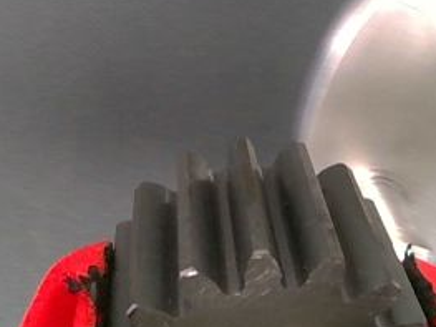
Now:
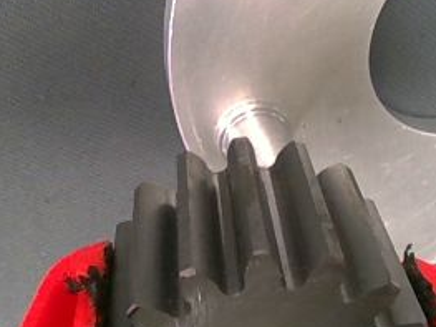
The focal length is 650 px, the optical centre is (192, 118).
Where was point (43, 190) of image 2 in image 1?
hidden
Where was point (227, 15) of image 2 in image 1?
[378, 85]
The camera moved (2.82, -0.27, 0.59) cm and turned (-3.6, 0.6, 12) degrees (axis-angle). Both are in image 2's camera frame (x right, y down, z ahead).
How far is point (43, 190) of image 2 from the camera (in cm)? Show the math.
Same point in image 1: hidden, so can't triangulate
Depth ≈ 15.7 cm
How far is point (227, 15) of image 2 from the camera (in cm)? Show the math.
Same point in image 1: (378, 85)
Lens distortion: small
With the camera's turn undone = (378, 85) rotated by (3.6, -0.6, -12) degrees = (357, 7)
Parallax in x = 357 − 227 = 130 px
Pixels from centre = 357 − 192 = 165 px
Depth = (focal length × move right − pixels from centre × move ahead) / parallax = (650 × 2.82 − 165 × 0.59) / 130 = (1833 − 97.35) / 130 = 1735.65 / 130 = 13.4 cm
